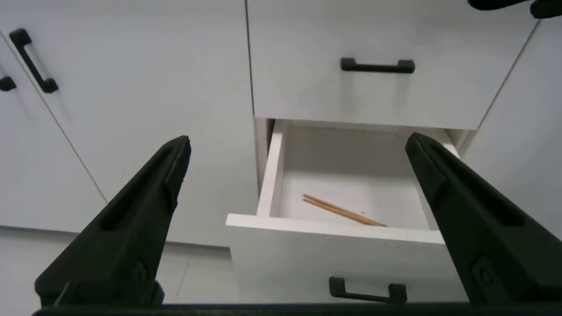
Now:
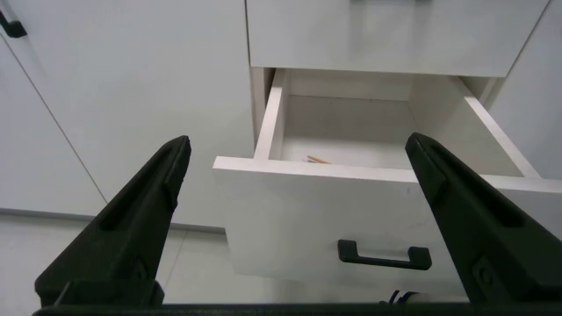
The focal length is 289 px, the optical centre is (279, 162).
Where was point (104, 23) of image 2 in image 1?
[127, 82]
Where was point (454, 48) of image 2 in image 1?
[431, 107]
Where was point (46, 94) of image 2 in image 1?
[72, 135]
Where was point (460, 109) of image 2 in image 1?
hidden
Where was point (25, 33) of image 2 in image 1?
[56, 88]
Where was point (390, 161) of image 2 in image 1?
[378, 195]
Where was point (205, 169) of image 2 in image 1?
[212, 200]
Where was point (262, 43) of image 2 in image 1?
[265, 100]
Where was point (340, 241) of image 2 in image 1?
[331, 279]
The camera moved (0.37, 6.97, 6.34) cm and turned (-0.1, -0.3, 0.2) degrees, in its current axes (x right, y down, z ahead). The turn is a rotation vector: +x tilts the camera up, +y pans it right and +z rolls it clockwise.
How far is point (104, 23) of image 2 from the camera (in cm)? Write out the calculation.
Match in image 1: (127, 82)
Lens distortion: small
With the camera's turn undone = (127, 82) rotated by (0.1, 0.3, -0.2) degrees = (129, 82)
Disparity in y = 82 - 23 = 59 px
Pixels from centre = 82 - 162 = -80 px
Depth = (focal length * move down - pixels from centre * move ahead) / disparity = (289 * 6.97 - (-80) * 6.34) / 59 = (2014.33 - (-507.2)) / 59 = 2521.53 / 59 = 42.7 cm
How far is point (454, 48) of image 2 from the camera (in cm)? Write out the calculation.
Match in image 1: (431, 107)
Lens distortion: small
With the camera's turn undone = (431, 107) rotated by (0.1, 0.3, -0.2) degrees = (433, 106)
Disparity in y = 106 - 48 = 58 px
Pixels from centre = 106 - 162 = -56 px
Depth = (focal length * move down - pixels from centre * move ahead) / disparity = (289 * 6.97 - (-56) * 6.34) / 58 = (2014.33 - (-355.04)) / 58 = 2369.37 / 58 = 40.9 cm
